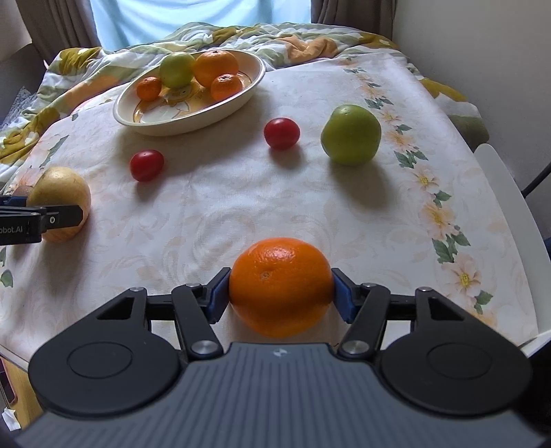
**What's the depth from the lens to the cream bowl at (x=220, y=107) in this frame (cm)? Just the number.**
22.5

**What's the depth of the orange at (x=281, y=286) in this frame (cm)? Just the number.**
10.6

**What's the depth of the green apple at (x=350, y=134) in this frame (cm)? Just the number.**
18.6

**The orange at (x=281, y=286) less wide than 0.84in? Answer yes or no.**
No

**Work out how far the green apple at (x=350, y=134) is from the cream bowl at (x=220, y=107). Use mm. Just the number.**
124

